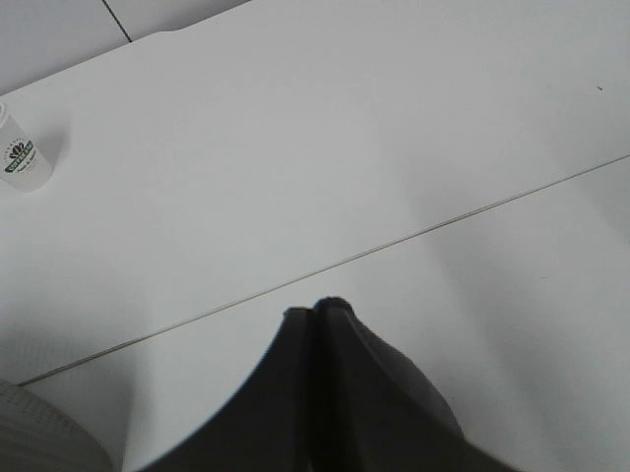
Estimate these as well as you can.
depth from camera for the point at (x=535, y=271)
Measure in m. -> Approx. 0.456 metres.
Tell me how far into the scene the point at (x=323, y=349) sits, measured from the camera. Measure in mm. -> Approx. 99 millimetres.
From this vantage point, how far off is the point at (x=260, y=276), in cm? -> Approx. 53.7 centimetres.
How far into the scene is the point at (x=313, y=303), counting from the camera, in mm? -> Approx. 500 millimetres.
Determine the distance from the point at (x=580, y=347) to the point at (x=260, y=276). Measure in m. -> Approx. 0.312 metres.
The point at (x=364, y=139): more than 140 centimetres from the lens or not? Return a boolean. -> False
